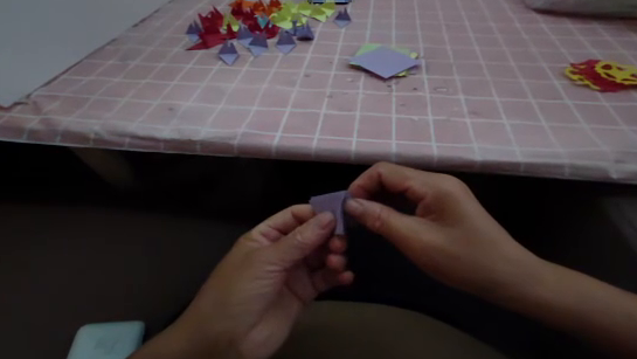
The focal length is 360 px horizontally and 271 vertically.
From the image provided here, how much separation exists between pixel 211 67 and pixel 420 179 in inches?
14.73

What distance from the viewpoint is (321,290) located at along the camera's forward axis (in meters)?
0.295

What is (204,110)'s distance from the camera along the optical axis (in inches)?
16.28

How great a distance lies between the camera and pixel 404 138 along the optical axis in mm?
371

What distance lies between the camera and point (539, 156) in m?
0.348

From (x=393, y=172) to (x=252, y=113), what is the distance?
225 mm

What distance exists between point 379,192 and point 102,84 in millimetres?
418

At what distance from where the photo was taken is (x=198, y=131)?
1.293ft

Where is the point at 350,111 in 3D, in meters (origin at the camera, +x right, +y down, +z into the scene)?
(0.036, -0.099, 0.398)

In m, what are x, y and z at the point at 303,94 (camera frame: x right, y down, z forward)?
(-0.018, -0.133, 0.421)

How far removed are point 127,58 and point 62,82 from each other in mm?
93

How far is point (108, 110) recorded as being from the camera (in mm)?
424

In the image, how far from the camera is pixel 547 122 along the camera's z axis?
14.75 inches

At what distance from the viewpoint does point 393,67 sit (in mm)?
437

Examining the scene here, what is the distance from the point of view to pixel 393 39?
0.498 meters

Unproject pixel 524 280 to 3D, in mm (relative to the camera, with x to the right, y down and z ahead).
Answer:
(111, 68, 217)
